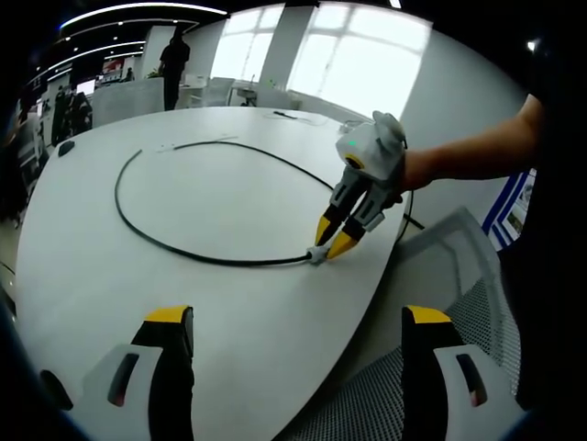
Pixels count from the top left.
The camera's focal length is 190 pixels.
Q: distance camera point <276, 115>
[a] 117.4 centimetres
[b] 42.3 centimetres
[c] 59.4 centimetres
[d] 83.5 centimetres
A: a
Q: hey which is further back, point <138, 282> or point <161, 215>
[a] point <161, 215>
[b] point <138, 282>
A: a
Q: What depth would a depth sensor at the camera report for point <214, 303>?
[a] 12.2 centimetres
[b] 18.5 centimetres
A: b
Q: If you measured straight from point <138, 282> to point <276, 115> with a ruler, what would you get?
[a] 129.3 centimetres
[b] 59.0 centimetres
[c] 283.3 centimetres
A: a
Q: What distance separates point <290, 264> from the camera?
[a] 54.4 centimetres
[b] 12.5 centimetres
[c] 26.1 centimetres
A: c
Q: Estimate the real-world distance between point <161, 215> and point <376, 327>.
[a] 35.6 centimetres
[b] 16.8 centimetres
A: a
Q: Compute the norm of the vector from point <290, 264> to point <214, 303>.
[a] 20.6 centimetres
[b] 11.5 centimetres
A: b
Q: What's the distance from my viewpoint to point <376, 327>?
[a] 22.3 centimetres
[b] 15.4 centimetres
A: a
